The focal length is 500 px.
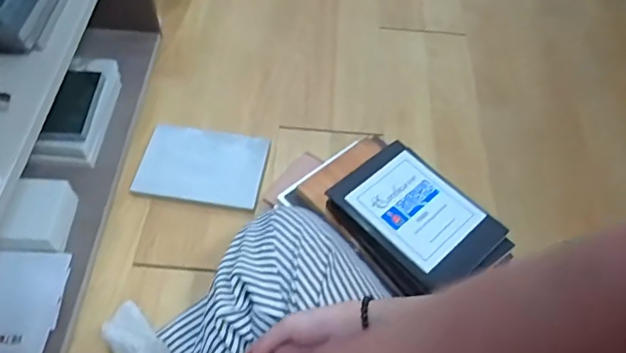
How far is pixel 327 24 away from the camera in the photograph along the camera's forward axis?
1144 mm

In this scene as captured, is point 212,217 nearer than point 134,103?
Yes

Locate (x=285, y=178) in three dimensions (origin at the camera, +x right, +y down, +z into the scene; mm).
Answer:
(-45, 4, 826)

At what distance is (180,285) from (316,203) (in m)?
0.243

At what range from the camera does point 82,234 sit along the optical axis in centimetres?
76.8

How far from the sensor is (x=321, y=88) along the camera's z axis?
1004 mm

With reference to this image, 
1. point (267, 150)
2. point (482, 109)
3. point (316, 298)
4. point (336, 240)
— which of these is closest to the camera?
point (316, 298)

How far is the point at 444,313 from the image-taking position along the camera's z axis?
515mm

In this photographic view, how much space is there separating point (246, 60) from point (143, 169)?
1.089 feet

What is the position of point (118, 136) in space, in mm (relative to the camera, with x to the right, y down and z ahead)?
(-344, -71, 883)

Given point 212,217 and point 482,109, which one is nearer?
point 212,217

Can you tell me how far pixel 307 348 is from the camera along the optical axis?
1.769ft

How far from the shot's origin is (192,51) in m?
1.010

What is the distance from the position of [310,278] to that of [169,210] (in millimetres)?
322

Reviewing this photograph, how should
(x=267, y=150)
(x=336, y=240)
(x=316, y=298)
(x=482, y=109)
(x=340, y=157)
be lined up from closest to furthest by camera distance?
(x=316, y=298)
(x=336, y=240)
(x=340, y=157)
(x=267, y=150)
(x=482, y=109)

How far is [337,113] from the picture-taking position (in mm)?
956

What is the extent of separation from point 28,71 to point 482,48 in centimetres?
89.4

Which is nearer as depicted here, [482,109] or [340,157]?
[340,157]

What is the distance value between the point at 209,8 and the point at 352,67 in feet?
1.100

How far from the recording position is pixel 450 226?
26.55 inches

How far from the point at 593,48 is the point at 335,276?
35.25 inches

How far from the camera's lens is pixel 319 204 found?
0.734 meters

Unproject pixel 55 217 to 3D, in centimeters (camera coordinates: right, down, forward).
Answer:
(-38.2, 6.1, 73.8)
